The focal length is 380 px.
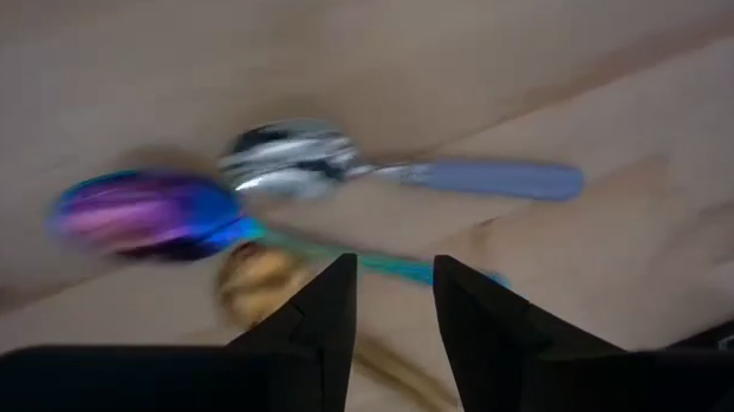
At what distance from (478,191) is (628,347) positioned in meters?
0.19

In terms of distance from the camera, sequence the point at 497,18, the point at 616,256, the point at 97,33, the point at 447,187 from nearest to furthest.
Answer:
the point at 97,33
the point at 497,18
the point at 447,187
the point at 616,256

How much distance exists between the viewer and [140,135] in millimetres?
148

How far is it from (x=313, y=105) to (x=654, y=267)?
23.3 cm

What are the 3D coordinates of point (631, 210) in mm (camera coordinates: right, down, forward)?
(149, 3, 215)

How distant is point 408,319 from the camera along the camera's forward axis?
0.22 meters

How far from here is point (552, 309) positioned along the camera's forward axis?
0.779ft

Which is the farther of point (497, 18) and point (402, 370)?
point (402, 370)

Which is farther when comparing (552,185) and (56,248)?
(552,185)

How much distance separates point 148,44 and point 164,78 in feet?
0.04

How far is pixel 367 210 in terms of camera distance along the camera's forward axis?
18.2cm

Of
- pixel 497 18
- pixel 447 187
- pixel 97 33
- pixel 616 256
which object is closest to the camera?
pixel 97 33

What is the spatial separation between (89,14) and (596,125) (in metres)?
0.22

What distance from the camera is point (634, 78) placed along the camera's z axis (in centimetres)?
17.9

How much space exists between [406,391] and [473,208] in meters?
0.13

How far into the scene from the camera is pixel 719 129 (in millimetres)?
202

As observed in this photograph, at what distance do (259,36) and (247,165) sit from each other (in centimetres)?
5.1

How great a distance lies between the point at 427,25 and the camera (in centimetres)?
15.2

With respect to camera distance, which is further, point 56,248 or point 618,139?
point 618,139

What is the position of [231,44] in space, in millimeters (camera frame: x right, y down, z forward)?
(-50, -60, 141)

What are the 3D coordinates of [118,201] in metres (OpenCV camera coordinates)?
(-0.097, -0.002, 0.148)

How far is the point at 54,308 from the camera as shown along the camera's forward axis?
172 millimetres

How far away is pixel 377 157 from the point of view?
0.562 feet
